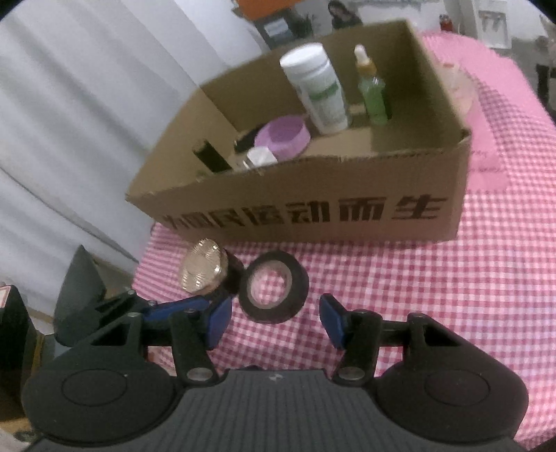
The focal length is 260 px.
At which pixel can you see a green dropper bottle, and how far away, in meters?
(374, 90), 0.230 meters

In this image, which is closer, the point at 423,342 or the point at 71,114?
the point at 423,342

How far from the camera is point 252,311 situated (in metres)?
0.224

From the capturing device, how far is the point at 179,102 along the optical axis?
3.881ft

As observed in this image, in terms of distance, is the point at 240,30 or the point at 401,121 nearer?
the point at 401,121

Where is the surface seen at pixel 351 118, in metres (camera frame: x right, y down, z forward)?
(0.090, -0.142, 0.280)

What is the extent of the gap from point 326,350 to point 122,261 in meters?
1.105

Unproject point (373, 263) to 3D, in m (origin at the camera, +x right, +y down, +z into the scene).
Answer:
(0.080, 0.021, 0.203)

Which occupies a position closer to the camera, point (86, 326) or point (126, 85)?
point (86, 326)

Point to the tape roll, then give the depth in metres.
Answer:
[275,287], 0.235 metres

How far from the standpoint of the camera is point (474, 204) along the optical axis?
0.177 meters

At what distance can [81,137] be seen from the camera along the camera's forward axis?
826 mm

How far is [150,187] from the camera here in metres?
0.269

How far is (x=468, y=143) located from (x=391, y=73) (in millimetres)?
216

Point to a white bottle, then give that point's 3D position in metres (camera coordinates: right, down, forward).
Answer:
(316, 89), at (0.043, -0.156, 0.241)

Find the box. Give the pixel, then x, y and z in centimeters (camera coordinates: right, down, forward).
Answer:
[313, 212], at (2.7, -1.8, 18.5)

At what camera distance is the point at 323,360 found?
0.607 feet

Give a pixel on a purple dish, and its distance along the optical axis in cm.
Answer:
(283,136), 32.8 cm

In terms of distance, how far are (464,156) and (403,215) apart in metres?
0.066

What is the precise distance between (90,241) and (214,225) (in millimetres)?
971

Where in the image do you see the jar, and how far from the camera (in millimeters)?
(203, 271), 231 millimeters

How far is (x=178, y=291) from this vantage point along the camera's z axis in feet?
0.995

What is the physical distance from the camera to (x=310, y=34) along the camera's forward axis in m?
0.841
